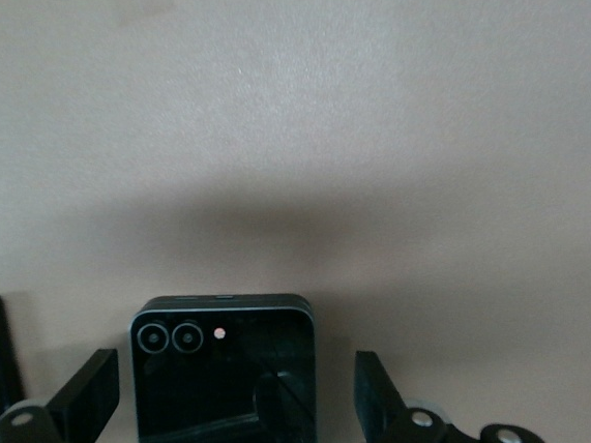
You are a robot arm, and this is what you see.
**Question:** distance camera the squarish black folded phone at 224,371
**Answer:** ~15 cm

